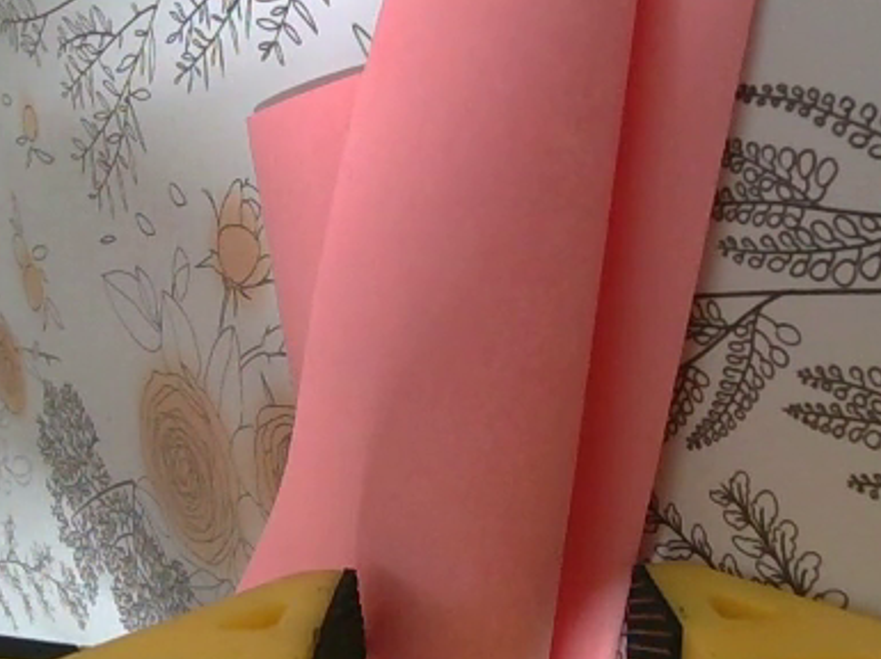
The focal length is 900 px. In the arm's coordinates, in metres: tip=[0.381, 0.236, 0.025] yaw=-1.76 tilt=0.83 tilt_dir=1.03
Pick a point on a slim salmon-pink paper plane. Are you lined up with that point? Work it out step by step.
Slim salmon-pink paper plane: at (488, 200)
Spot straight below the gripper: (502, 605)
Error right in the image ≈ 0.000 m
Error up in the image ≈ 0.043 m
Image right, in the arm's axes = (cos(yaw), sin(yaw)) = (cos(-1.76), sin(-1.76)) = (-0.188, -0.982)
Image up, in the arm's axes = (-sin(yaw), cos(yaw)) = (0.982, -0.188)
Move = error right * image right + error up * image up = 0.000 * (-0.188, -0.982) + 0.043 * (0.982, -0.188) = (0.042, -0.008) m
Target = tip + move = (0.381, 0.236) + (0.042, -0.008) = (0.423, 0.228) m
Length of the move = sqrt(0.042^2 + (-0.008)^2) = 0.043 m
Lined up (within 0.02 m)? 0.043 >= 0.02, so no
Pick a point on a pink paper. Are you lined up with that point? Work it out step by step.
Pink paper: at (447, 348)
Spot straight below the gripper: (502, 605)
Error right in the image ≈ -0.004 m
Error up in the image ≈ 0.028 m
Image right, in the arm's axes = (cos(yaw), sin(yaw)) = (cos(-1.76), sin(-1.76)) = (-0.188, -0.982)
Image up, in the arm's axes = (-sin(yaw), cos(yaw)) = (0.982, -0.188)
Move = error right * image right + error up * image up = -0.004 * (-0.188, -0.982) + 0.028 * (0.982, -0.188) = (0.028, -0.001) m
Target = tip + move = (0.381, 0.236) + (0.028, -0.001) = (0.409, 0.235) m
Length of the move = sqrt(0.028^2 + (-0.001)^2) = 0.028 m
Lined up (within 0.02 m)? 0.028 >= 0.02, so no
